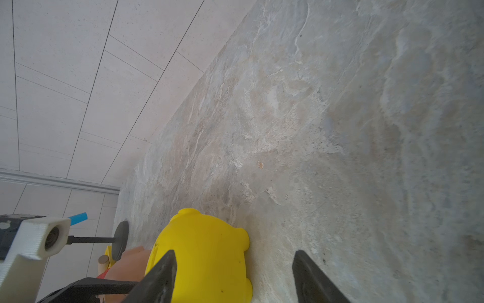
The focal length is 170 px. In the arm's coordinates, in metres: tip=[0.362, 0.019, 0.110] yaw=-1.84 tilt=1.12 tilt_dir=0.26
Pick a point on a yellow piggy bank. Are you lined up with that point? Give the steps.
Yellow piggy bank: at (209, 245)
Going straight down, the gripper lands at: (311, 252)
Error right in the image ≈ -0.071 m
Error up in the image ≈ 0.005 m
Image right, in the arm's axes = (cos(yaw), sin(yaw)) = (cos(-1.84), sin(-1.84)) = (-0.266, -0.964)
Image up, in the arm's axes = (-sin(yaw), cos(yaw)) = (0.964, -0.266)
Move = error right × image right + error up × image up = -0.071 × (-0.266, -0.964) + 0.005 × (0.964, -0.266) = (0.024, 0.067) m
Goal = tip + move = (0.362, 0.019) + (0.024, 0.067) = (0.386, 0.086) m
Distance to move = √(0.024² + 0.067²) = 0.071 m
Lined up (within 0.02 m)? 0.071 ≥ 0.02, so no
